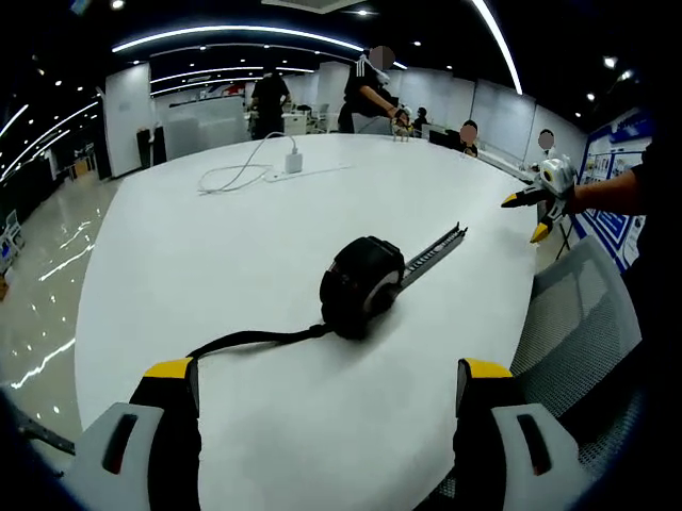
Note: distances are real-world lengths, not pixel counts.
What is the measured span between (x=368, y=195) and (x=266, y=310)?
1.190 ft

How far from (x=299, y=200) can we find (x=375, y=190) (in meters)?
0.195

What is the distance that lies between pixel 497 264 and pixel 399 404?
319mm

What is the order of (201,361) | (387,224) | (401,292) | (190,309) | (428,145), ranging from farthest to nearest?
(428,145) > (387,224) > (401,292) > (190,309) > (201,361)

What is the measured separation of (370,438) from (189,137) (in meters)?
1.227

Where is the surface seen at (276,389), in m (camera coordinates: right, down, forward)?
(-0.050, 0.109, 0.163)

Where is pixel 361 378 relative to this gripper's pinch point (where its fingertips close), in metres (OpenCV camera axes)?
(0.019, 0.047, 0.064)

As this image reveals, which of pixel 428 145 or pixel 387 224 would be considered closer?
pixel 387 224

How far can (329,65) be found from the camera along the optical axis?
4.814 meters

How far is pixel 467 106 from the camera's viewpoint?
381.8 cm

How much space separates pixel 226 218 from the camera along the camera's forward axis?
365 millimetres

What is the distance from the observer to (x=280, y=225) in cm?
36.1

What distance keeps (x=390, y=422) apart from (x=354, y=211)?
0.358 meters

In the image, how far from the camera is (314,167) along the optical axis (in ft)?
2.050

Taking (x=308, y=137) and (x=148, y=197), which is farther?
(x=308, y=137)

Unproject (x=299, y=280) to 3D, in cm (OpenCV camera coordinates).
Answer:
(-4.4, 2.5, 27.0)

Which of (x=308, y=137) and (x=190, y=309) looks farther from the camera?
(x=308, y=137)

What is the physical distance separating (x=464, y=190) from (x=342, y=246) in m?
0.580

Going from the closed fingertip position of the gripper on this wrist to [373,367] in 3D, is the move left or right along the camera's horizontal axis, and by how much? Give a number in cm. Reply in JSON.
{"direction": "right", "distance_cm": 3.1}

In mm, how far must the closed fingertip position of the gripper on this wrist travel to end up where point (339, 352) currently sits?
87

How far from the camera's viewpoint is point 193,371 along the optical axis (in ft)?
0.278

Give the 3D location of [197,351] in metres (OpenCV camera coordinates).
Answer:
(-0.130, 0.086, 0.170)

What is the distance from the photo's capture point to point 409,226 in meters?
0.402

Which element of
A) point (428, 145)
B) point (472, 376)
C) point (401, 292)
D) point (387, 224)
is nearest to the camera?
point (472, 376)

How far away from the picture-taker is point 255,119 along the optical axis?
2216 millimetres

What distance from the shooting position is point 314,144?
924mm

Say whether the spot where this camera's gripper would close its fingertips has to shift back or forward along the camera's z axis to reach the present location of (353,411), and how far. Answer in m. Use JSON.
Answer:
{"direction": "forward", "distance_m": 0.039}
